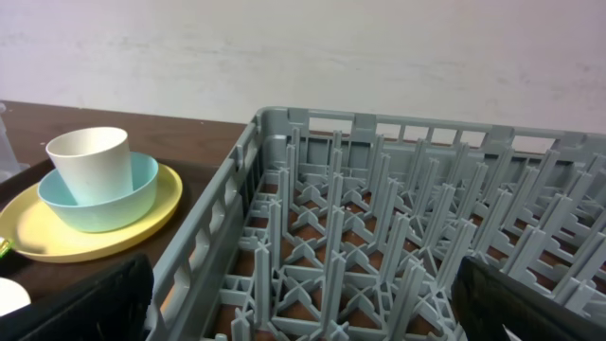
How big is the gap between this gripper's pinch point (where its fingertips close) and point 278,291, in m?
0.19

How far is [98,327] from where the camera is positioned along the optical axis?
2.84 inches

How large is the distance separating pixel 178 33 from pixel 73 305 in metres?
0.60

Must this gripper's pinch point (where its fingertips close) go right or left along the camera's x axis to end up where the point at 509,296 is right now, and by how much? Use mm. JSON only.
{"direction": "right", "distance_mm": 50}

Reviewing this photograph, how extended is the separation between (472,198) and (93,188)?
0.42 metres

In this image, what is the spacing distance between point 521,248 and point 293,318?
0.701ft

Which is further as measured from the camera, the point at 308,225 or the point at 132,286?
the point at 308,225

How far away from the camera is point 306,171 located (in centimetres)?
45.0

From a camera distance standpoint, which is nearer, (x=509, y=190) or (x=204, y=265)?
(x=204, y=265)

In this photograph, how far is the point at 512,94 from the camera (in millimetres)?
528

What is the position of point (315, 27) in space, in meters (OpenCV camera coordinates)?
(0.027, -0.243, 0.527)

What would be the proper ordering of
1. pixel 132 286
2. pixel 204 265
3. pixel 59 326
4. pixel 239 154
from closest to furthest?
pixel 59 326 → pixel 132 286 → pixel 204 265 → pixel 239 154

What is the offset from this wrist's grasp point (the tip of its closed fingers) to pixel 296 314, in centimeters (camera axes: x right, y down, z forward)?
(-0.3, 8.7, 16.3)

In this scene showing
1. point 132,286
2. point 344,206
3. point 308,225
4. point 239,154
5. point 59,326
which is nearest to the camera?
point 59,326

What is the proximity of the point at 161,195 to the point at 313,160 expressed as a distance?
0.21m

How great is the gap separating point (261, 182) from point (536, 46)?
48.8 cm

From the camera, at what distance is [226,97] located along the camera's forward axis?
0.61m

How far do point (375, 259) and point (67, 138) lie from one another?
35.8cm

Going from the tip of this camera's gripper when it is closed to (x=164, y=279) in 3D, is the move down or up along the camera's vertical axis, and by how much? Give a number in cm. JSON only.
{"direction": "down", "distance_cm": 2.3}

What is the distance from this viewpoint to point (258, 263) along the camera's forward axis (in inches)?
8.76

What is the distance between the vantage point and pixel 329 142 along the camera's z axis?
0.45 m

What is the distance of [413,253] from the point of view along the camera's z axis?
0.33 m

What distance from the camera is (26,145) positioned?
51.1cm

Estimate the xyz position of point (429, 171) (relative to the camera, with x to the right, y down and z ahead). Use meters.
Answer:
(0.151, 0.003, 0.358)

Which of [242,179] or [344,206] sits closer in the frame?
[242,179]

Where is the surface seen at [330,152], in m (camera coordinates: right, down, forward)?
(0.045, -0.025, 0.448)

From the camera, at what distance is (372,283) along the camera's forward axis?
0.28 metres
